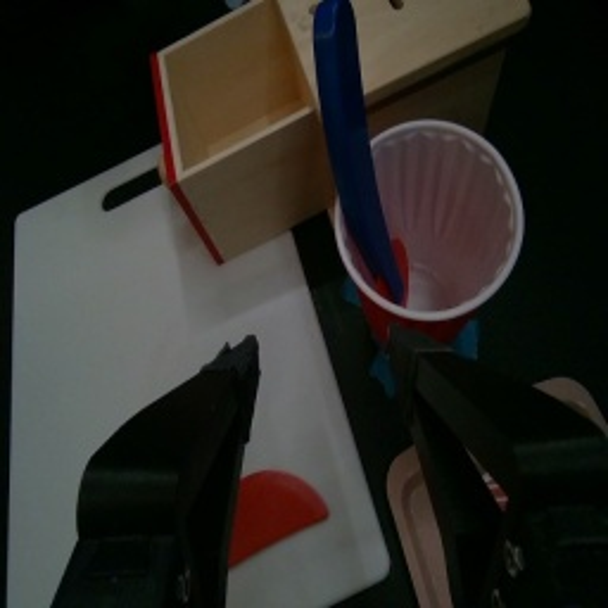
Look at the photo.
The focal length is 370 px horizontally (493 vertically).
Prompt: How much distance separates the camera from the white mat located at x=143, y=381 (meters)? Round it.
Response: Approx. 0.30m

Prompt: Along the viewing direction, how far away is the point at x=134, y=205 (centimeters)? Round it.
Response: Approx. 36cm

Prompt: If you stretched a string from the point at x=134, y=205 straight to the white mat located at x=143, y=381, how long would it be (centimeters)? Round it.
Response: Approx. 14cm

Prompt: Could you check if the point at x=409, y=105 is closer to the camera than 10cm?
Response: No

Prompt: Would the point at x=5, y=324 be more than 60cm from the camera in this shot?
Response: No

